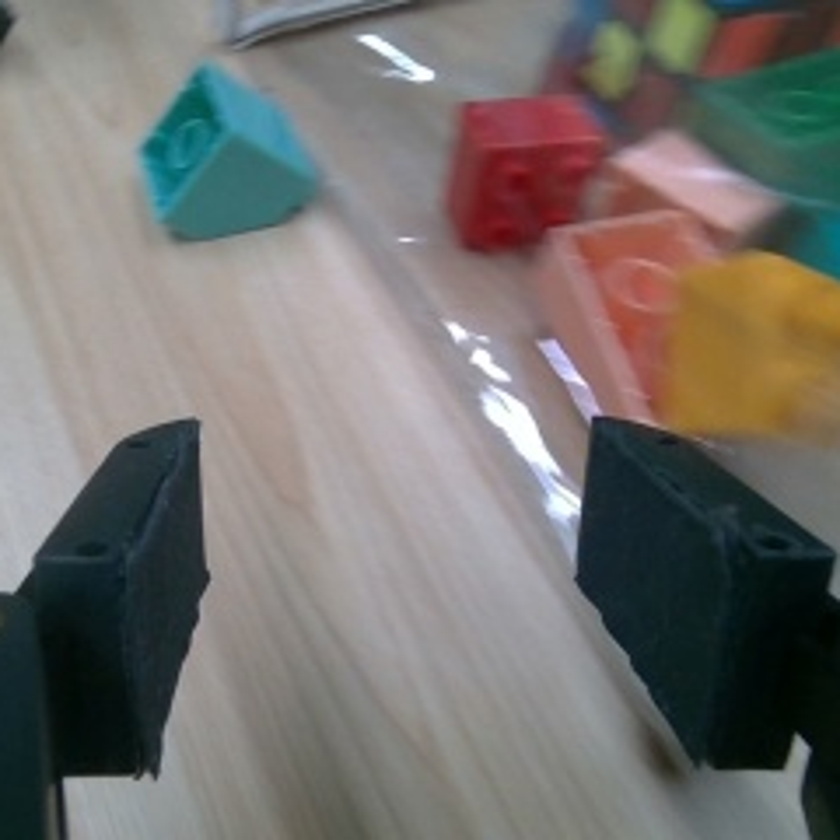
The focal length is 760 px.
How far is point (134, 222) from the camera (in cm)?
20.4
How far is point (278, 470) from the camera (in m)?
0.16
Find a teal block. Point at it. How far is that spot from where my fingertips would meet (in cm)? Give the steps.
Where the fingertips would meet: pixel (388, 465), depth: about 11.2 cm
Teal block: pixel (222, 155), depth: about 18.3 cm
Ahead = object depth - fingertip depth = 18.3 - 11.2 = 7.1 cm
Right of the fingertips: about -3.4 cm
Down from the fingertips: about -7.0 cm
Straight-line distance = sqrt(ahead^2 + right^2 + down^2) = sqrt(7.1^2 + (-3.4)^2 + (-7.0)^2) = 10.5 cm
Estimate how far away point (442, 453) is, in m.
0.17
